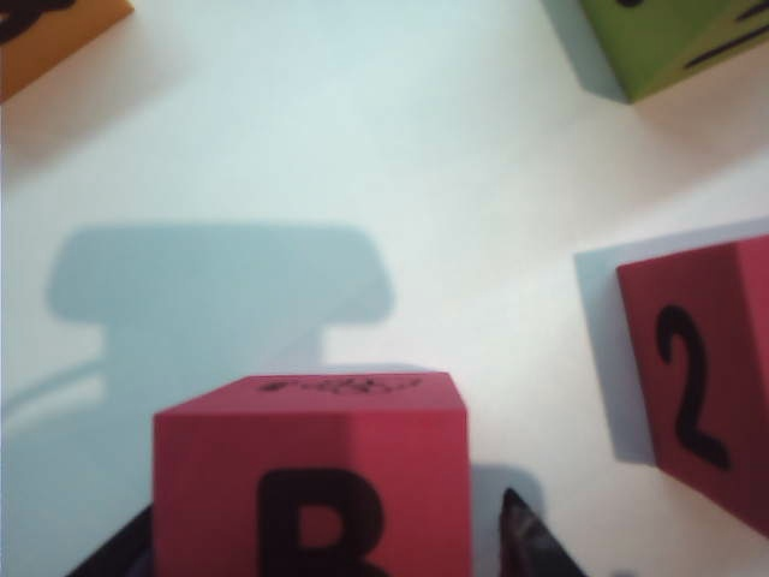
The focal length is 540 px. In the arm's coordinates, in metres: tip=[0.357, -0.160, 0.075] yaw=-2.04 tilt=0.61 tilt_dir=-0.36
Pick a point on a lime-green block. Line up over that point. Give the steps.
Lime-green block: pixel (657, 42)
Where the gripper would land: (341, 508)
Error right in the picture ≈ 0.061 m
Error up in the picture ≈ 0.092 m
Picture right, in the arm's axes = (cos(yaw), sin(yaw)) = (cos(-2.04), sin(-2.04)) = (-0.452, -0.892)
Picture up, in the arm's axes = (-sin(yaw), cos(yaw)) = (0.892, -0.452)
Move = error right × picture right + error up × picture up = 0.061 × (-0.452, -0.892) + 0.092 × (0.892, -0.452) = (0.054, -0.096) m
Target = tip + move = (0.357, -0.160) + (0.054, -0.096) = (0.411, -0.256) m
Length of the move = √(0.054² + (-0.096)²) = 0.110 m
Lined up already (within 0.02 m)? 0.110 ≥ 0.02, so no
